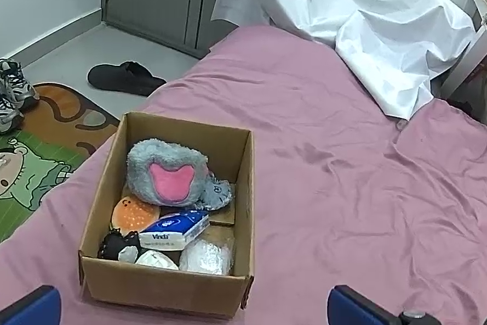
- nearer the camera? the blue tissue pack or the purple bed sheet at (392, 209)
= blue tissue pack
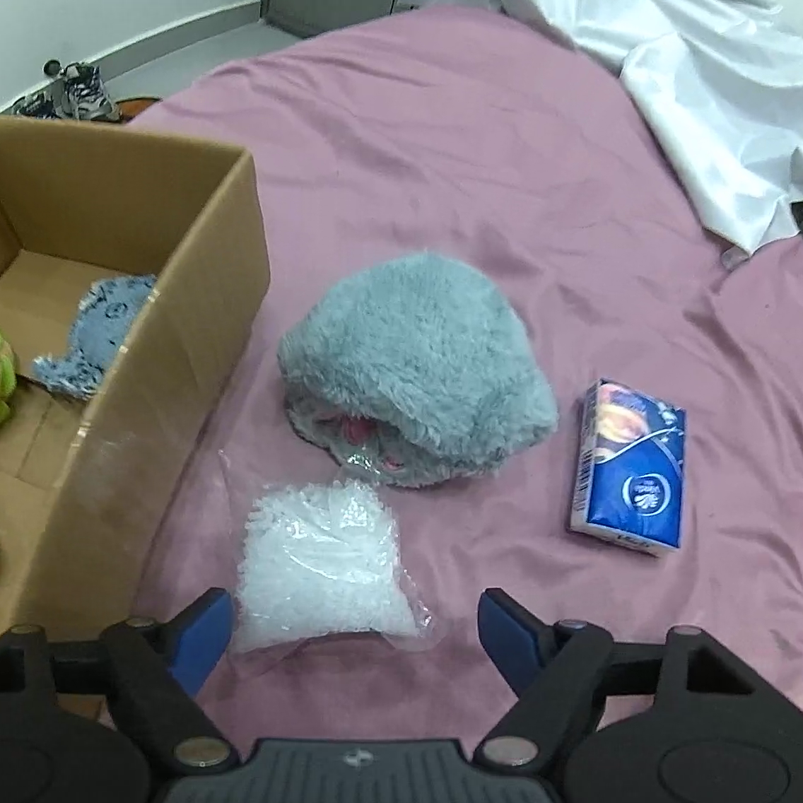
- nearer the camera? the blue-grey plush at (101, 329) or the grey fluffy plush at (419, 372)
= grey fluffy plush
